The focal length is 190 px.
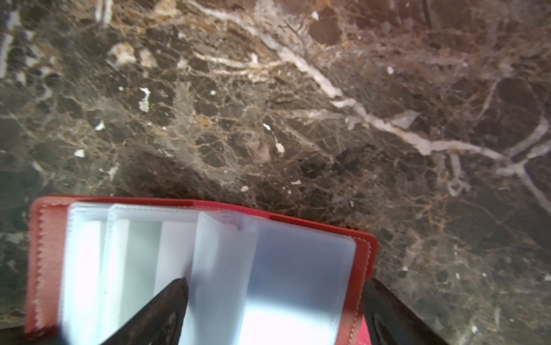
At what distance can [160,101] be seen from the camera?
0.11 m

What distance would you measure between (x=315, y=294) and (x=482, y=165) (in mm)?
106

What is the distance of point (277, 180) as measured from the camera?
0.11m

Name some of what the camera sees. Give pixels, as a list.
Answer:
- greyish band (144, 254)

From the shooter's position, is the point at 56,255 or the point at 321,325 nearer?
the point at 56,255

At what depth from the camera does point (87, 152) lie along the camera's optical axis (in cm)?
11.4

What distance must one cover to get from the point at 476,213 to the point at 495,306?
0.05m

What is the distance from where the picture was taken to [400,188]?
4.07 inches

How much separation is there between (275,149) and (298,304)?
2.99 inches

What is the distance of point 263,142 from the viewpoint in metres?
0.11

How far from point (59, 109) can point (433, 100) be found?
8.18 inches

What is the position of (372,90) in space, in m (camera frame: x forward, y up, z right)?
(0.100, 0.042, 0.052)

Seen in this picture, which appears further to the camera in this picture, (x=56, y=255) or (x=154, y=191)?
(x=154, y=191)

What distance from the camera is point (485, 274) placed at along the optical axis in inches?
4.09

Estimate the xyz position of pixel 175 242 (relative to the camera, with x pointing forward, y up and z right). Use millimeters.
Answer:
(90, -29, -46)

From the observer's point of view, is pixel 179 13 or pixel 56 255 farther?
pixel 179 13

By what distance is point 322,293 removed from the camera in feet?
0.33

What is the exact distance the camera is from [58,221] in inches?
3.04
